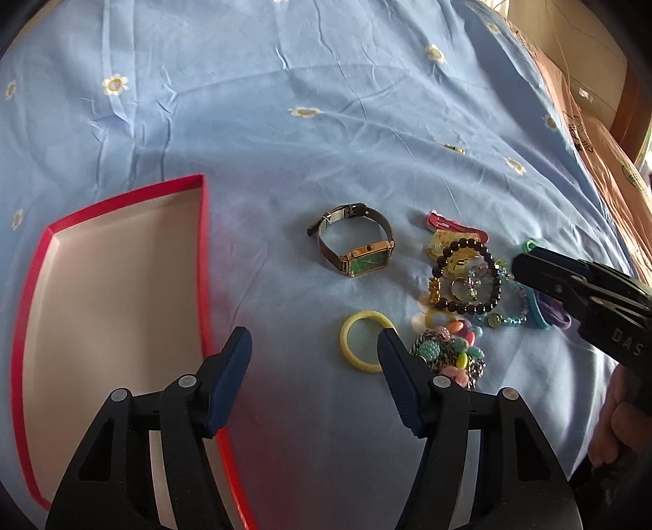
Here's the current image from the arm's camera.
Prompt: Please compare the empty red tray at (203, 228) and pixel (207, 210) and say which is nearer to the camera.
Response: empty red tray at (203, 228)

Prompt: Could you estimate how far pixel (301, 472) is from the camera (cm)? Number only.
Response: 10.0

Prompt: Depth check: is pixel (390, 301) in front of pixel (459, 374) from the camera's point of view?
Response: No

